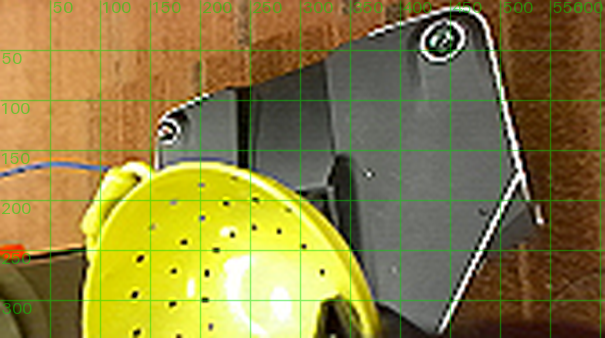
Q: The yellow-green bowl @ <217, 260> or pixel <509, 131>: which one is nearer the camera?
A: yellow-green bowl @ <217, 260>
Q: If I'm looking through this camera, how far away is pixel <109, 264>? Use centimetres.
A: 13.5
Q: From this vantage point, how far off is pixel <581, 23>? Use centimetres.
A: 58.2
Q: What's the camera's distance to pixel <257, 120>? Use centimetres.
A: 61.8
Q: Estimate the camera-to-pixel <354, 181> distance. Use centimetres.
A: 45.8
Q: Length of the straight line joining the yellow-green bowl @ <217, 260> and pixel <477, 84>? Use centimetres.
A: 38.6
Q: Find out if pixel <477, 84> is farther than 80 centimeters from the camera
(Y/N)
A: N.
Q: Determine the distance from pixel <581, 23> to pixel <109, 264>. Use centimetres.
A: 79.3
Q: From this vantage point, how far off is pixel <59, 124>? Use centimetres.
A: 141.9
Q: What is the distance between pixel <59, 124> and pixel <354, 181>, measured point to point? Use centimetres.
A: 150.1
